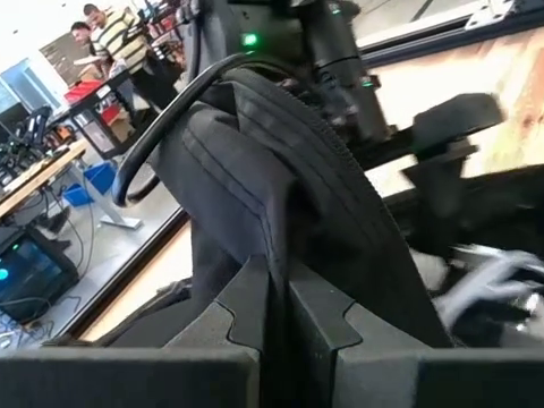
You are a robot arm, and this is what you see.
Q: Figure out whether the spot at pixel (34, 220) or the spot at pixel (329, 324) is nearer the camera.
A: The spot at pixel (329, 324) is nearer.
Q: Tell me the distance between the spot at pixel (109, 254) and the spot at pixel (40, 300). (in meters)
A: Approximately 0.55 m.
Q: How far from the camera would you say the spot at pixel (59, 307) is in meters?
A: It's 2.36 m away.
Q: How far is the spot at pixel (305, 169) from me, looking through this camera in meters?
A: The depth is 0.10 m.
